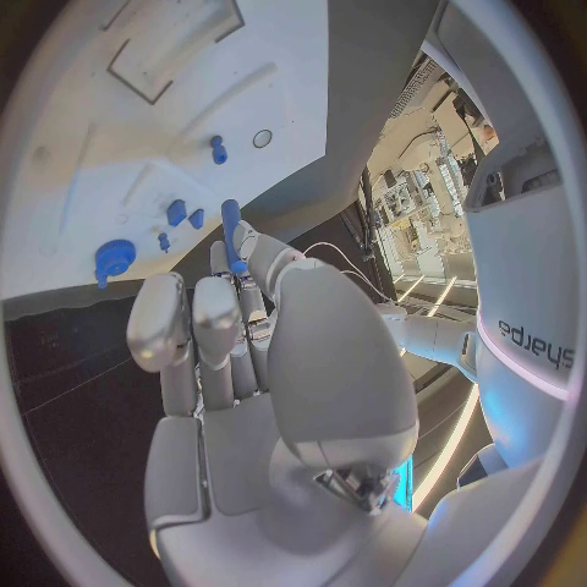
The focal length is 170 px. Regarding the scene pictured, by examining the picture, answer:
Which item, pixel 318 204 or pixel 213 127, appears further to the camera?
pixel 318 204

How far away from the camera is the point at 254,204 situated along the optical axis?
0.28 metres

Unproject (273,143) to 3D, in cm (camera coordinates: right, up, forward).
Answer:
(-1.7, 14.1, 16.4)

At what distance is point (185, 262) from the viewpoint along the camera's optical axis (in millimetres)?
323

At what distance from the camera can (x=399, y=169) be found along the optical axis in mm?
2111

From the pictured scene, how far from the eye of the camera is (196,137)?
0.11 metres

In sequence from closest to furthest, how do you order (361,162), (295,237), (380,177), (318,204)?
(361,162) < (318,204) < (295,237) < (380,177)

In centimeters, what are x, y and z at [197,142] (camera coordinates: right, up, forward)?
(-8.2, 10.9, 11.2)

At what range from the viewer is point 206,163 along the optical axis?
0.14 meters

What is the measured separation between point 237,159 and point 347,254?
1.961 feet

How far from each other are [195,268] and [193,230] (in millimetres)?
177

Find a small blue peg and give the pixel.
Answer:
(229, 231)

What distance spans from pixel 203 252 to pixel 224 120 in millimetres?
270

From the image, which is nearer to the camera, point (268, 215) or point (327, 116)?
point (327, 116)

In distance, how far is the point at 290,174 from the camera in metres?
0.24

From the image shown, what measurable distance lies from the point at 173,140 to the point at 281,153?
13.5cm

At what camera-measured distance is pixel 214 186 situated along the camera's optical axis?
0.581ft

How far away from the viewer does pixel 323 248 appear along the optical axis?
2.226ft
